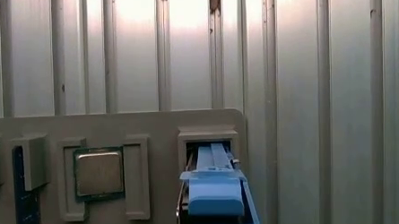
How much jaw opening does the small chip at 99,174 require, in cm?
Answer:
3.5 centimeters
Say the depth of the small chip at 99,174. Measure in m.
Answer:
0.253 meters
